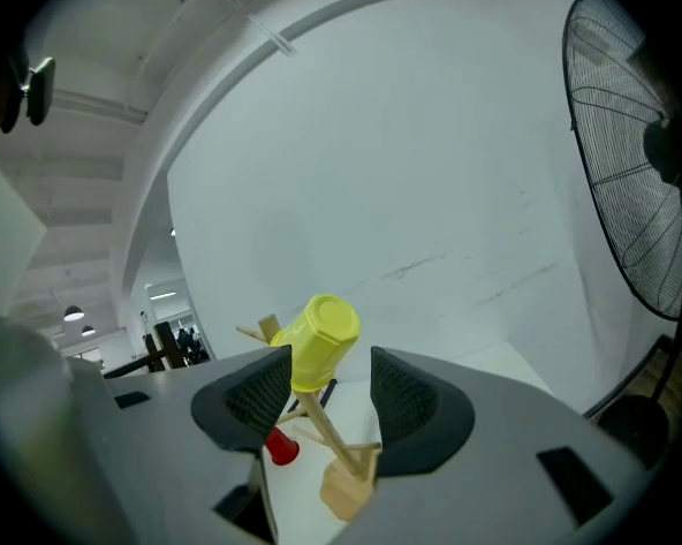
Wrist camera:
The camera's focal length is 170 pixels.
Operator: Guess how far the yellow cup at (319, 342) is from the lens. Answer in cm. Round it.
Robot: 12 cm
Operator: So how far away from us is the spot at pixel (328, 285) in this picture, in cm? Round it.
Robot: 49 cm
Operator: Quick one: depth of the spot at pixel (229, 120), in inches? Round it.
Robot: 20 in
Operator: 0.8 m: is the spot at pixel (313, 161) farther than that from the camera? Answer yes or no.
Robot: no
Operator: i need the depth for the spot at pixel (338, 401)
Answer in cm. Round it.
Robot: 45 cm
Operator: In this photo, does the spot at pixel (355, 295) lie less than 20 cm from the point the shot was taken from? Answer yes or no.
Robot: no
